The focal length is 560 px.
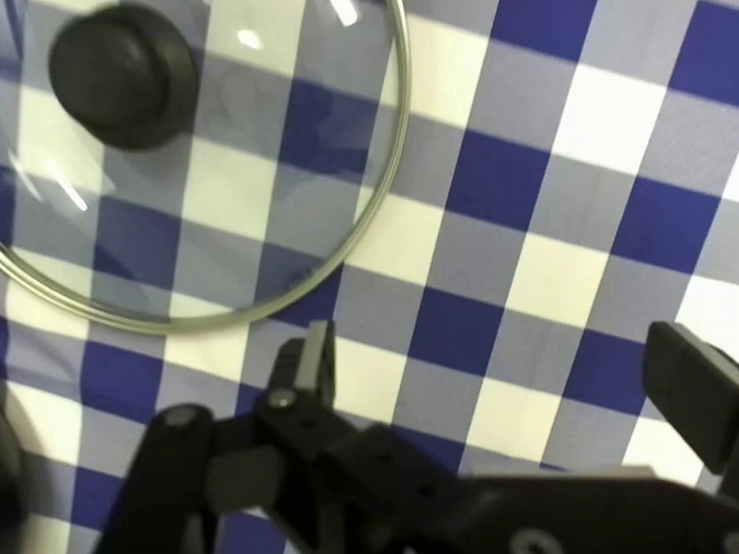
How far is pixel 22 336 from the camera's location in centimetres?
32.1

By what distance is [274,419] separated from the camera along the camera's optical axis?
0.361 ft

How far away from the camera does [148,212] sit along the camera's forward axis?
11.68 inches

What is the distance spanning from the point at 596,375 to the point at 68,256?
11.45 inches

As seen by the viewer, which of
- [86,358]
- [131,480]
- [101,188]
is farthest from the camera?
[86,358]

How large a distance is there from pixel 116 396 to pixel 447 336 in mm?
192

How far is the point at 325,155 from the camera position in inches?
11.09

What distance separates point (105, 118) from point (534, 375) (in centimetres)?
24.2

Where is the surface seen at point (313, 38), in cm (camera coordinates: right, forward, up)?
(-2.6, 26.8, 11.3)

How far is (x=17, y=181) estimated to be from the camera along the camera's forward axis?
0.30 metres

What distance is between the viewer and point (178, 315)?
1.019 feet

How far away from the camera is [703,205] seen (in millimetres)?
277

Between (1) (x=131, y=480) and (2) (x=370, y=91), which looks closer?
(1) (x=131, y=480)

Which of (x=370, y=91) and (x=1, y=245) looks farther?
(x=1, y=245)

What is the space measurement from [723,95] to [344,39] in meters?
0.18

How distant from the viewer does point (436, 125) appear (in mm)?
276

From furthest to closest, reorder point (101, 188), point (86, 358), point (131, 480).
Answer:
1. point (86, 358)
2. point (101, 188)
3. point (131, 480)

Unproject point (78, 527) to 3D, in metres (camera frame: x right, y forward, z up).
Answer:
(-0.179, 0.351, -0.154)

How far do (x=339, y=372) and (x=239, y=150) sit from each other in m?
0.13

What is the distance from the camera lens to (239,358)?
31.5 centimetres

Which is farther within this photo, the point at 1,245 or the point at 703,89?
the point at 1,245

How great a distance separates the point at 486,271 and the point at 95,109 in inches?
7.65

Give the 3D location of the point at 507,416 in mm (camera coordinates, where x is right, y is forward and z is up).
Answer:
(77, 313, -78)
